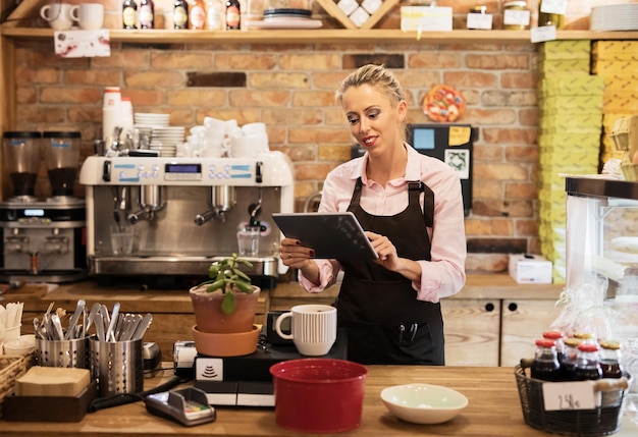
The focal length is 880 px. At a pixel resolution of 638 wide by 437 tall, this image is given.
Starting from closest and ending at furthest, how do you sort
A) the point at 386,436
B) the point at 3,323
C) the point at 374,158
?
the point at 386,436 < the point at 3,323 < the point at 374,158

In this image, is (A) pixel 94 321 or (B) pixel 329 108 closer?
(A) pixel 94 321

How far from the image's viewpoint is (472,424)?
1.88 m

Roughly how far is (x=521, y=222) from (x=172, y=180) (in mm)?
1709

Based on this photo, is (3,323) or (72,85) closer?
(3,323)

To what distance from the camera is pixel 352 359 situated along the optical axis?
2.71 metres

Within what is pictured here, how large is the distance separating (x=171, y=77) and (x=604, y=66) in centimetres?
202

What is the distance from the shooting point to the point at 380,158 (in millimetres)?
2709

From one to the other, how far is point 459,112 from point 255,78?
99 cm

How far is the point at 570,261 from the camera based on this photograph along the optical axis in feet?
7.86

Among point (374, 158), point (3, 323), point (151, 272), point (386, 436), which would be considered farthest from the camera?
point (151, 272)

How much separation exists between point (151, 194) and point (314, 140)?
0.89 meters

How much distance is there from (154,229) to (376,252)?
179 cm

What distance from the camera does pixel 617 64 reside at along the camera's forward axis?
399cm

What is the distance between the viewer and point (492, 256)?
14.1ft

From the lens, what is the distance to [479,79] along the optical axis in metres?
4.20

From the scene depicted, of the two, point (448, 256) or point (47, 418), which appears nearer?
point (47, 418)

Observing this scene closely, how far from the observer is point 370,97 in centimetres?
261

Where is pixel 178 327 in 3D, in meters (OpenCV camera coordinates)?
(-0.57, 0.44, 3.57)

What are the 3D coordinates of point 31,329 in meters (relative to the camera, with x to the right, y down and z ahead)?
(-1.16, 0.45, 3.54)

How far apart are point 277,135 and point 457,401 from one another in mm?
2508

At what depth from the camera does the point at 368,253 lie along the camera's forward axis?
7.32 ft

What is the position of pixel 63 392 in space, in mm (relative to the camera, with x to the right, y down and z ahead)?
(-551, 376, 1897)
